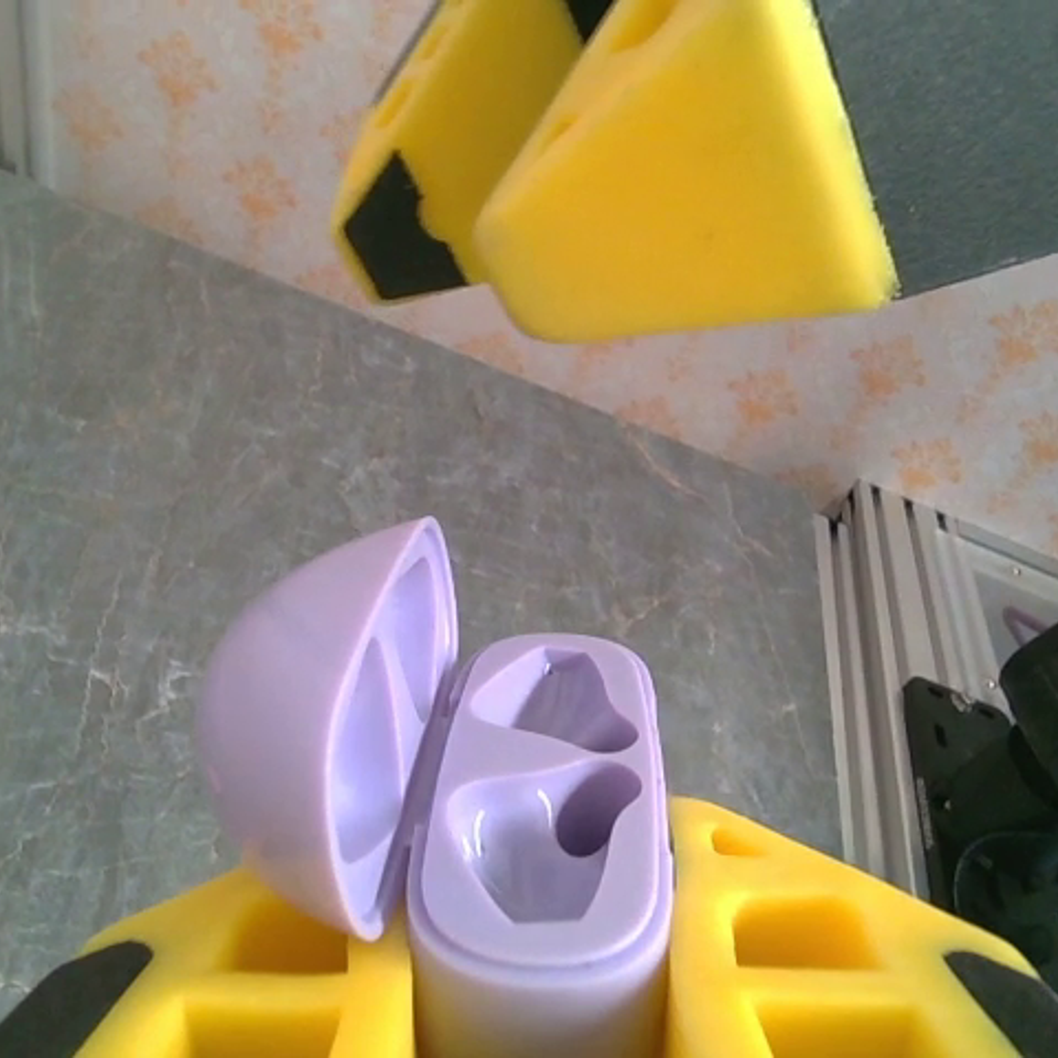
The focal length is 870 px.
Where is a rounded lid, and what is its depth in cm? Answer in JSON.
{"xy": [325, 677], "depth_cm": 6.3}
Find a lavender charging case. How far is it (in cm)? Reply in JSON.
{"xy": [486, 792], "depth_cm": 7.3}
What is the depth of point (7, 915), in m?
0.30
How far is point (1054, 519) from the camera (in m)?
0.69
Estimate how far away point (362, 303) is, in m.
0.71
